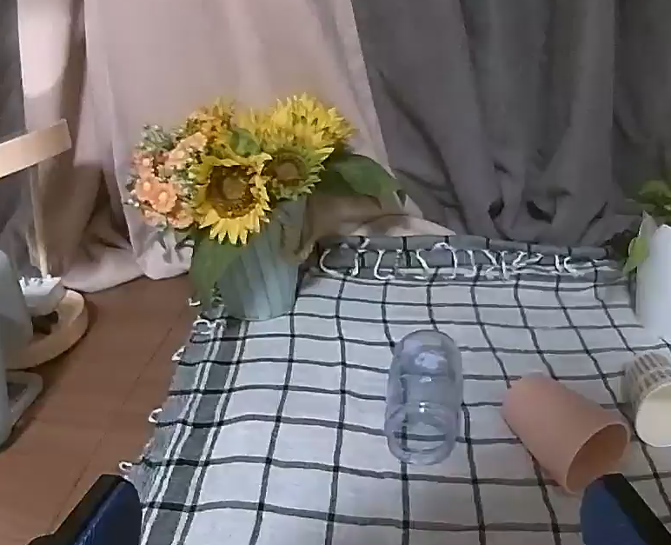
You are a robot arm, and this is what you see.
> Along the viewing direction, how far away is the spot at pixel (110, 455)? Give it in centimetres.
47.1 centimetres
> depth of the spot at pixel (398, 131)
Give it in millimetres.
764 millimetres
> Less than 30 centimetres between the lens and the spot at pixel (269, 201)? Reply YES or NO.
NO
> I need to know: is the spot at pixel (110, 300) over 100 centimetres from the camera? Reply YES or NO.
NO
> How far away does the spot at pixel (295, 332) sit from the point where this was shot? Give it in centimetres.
65.1 centimetres
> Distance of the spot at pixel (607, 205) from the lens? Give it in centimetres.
71.7 centimetres
